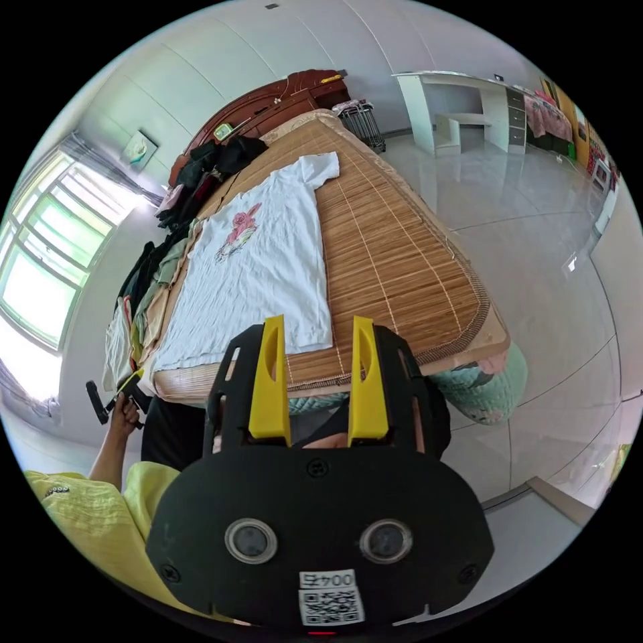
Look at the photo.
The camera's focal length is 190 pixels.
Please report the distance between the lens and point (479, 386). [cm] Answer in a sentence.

In camera coordinates, point (479, 386) has a depth of 20.0 centimeters.

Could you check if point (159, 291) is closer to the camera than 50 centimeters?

no

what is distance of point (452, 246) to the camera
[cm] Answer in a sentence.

In camera coordinates, point (452, 246) has a depth of 20.4 centimeters.

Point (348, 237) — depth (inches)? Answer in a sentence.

The camera is separated from point (348, 237) by 12.0 inches.

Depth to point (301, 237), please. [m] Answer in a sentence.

From the lens, point (301, 237) is about 0.361 meters away.

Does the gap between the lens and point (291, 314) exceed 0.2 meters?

yes

